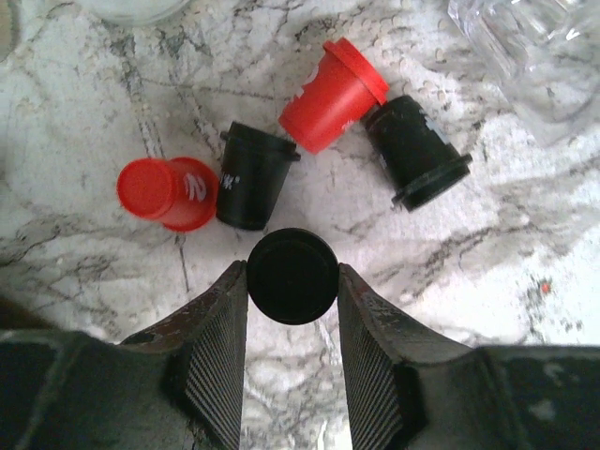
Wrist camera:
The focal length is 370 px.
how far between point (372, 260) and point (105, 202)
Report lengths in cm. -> 14.1
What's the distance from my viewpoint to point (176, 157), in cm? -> 17.7
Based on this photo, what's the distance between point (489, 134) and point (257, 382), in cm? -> 16.7
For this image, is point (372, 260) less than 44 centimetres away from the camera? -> Yes
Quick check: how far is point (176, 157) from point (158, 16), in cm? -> 6.7
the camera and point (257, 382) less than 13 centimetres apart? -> No
